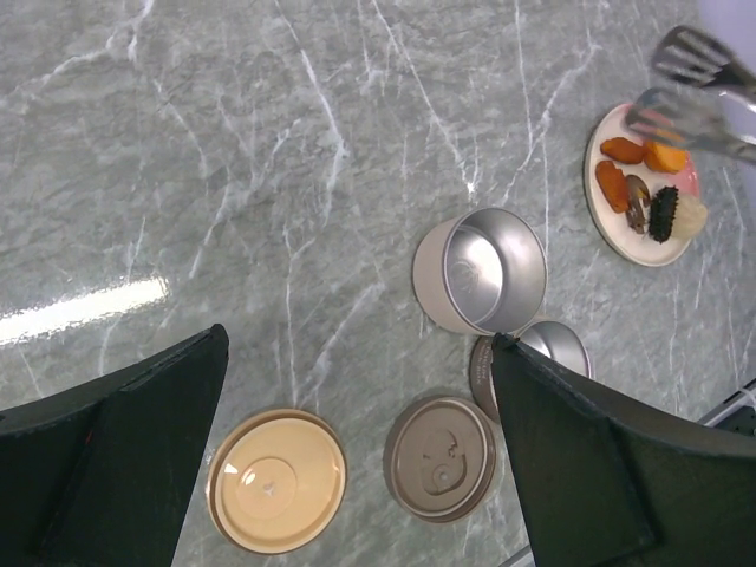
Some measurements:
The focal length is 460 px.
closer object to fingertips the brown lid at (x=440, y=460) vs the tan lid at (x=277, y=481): tan lid
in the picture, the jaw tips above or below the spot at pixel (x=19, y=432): above
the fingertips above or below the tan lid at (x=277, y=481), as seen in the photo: above
